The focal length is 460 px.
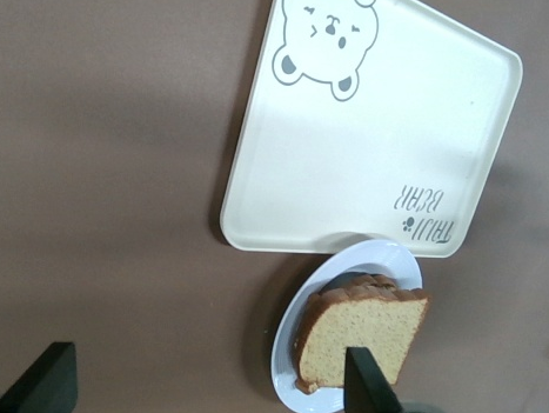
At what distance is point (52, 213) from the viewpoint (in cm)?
33.0

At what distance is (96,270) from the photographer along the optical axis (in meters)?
0.363

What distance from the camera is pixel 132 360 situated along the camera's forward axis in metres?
0.409

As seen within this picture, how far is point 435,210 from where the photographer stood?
0.593 m

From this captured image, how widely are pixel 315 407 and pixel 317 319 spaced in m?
0.155

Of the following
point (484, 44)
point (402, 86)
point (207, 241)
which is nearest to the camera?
point (207, 241)

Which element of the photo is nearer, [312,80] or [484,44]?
[312,80]

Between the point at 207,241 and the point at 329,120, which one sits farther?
the point at 329,120

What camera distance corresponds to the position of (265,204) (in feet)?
1.437

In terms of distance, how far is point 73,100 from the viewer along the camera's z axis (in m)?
0.314

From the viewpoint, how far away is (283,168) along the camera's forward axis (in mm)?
437

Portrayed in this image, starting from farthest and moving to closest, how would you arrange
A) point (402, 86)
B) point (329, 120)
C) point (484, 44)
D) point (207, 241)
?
point (484, 44), point (402, 86), point (329, 120), point (207, 241)

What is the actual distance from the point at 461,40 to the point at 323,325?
347 mm

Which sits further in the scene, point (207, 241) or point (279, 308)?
point (279, 308)

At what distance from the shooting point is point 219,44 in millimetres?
363

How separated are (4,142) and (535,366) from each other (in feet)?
3.325

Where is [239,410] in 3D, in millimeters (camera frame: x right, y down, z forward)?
(-40, 226, 508)

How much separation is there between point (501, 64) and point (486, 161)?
12.3 cm

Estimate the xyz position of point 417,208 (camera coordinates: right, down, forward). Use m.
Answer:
(0.175, 0.003, 0.573)

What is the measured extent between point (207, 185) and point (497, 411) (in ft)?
2.655

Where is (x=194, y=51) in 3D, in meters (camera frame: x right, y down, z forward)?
(-0.063, -0.123, 0.353)

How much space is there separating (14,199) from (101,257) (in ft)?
0.269

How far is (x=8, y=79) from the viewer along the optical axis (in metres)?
0.287
